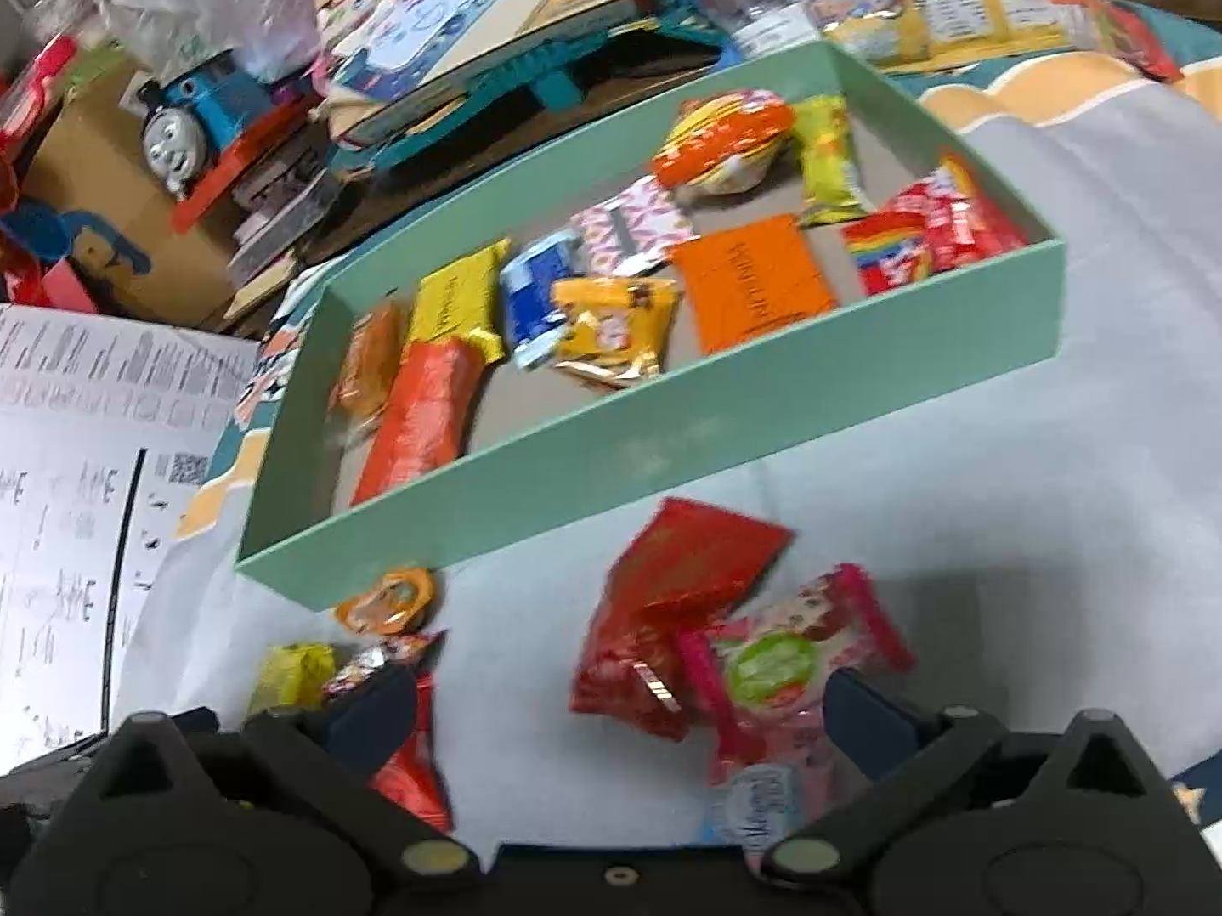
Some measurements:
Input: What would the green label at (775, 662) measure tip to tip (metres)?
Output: 0.029 m
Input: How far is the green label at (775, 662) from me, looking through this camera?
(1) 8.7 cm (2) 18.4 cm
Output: 2
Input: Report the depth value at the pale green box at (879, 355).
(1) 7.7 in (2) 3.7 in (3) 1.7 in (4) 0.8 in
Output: 1
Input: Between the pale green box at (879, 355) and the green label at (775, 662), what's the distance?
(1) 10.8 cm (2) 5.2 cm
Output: 1
